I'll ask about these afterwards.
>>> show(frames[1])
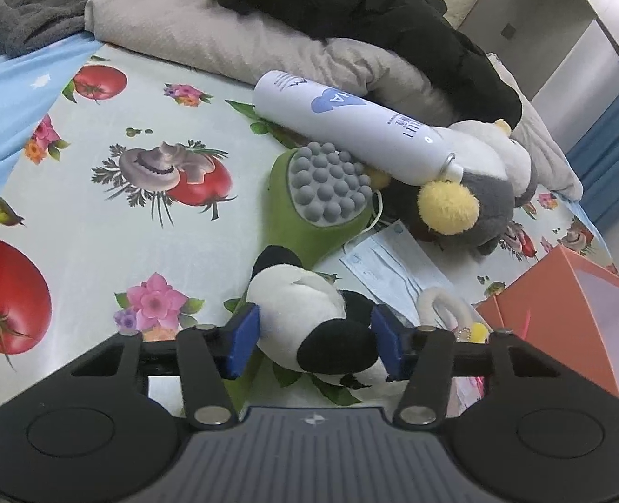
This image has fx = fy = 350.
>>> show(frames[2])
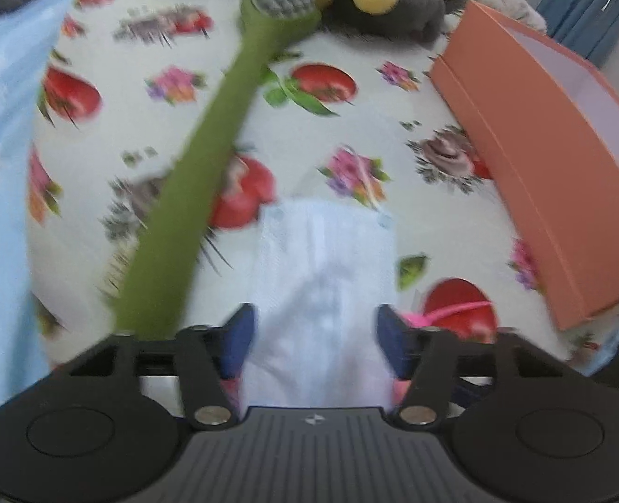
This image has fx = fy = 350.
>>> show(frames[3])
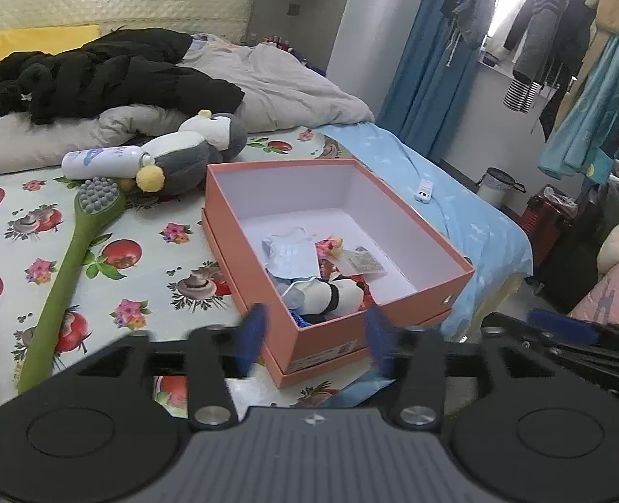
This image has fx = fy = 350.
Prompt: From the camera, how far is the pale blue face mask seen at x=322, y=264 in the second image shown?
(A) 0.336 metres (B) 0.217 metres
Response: B

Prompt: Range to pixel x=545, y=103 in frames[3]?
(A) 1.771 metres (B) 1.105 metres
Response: A

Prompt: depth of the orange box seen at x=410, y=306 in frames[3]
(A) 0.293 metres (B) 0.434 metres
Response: B

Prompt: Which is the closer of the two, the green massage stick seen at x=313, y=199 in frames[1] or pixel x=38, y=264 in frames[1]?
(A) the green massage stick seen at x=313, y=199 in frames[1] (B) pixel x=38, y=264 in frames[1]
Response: B

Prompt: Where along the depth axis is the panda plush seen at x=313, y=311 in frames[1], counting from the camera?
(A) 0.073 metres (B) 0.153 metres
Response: B

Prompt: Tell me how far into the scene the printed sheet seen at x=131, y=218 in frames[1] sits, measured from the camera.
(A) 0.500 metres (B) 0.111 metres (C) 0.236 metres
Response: C

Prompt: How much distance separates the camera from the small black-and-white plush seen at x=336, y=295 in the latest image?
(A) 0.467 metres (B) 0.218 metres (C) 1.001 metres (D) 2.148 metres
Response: A

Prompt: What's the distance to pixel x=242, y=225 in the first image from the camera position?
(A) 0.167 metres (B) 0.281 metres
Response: B

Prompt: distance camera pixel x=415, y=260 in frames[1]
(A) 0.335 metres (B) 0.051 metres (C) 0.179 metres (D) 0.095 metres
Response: A

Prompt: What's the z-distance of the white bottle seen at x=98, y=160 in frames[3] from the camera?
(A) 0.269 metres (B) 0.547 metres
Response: B

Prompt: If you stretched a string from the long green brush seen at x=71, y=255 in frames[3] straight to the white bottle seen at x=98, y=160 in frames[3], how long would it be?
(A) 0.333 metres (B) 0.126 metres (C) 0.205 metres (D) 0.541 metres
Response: C

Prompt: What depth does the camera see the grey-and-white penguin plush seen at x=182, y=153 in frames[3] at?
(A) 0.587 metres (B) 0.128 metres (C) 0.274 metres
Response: A

